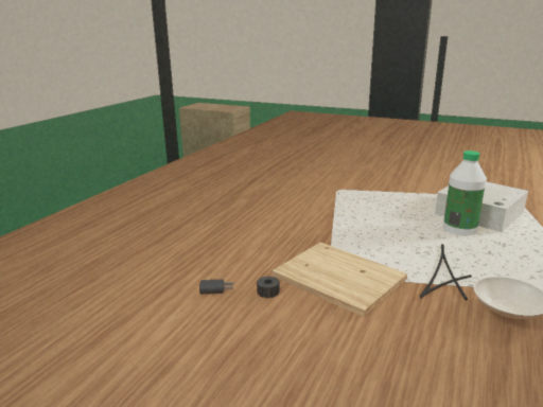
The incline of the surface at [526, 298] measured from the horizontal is 36 deg.
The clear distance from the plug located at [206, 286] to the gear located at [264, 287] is 3.8 cm.
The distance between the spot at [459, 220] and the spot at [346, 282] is 32.7 cm.
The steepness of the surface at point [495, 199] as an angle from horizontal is 3 deg.
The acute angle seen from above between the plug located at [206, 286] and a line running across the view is 4 deg.
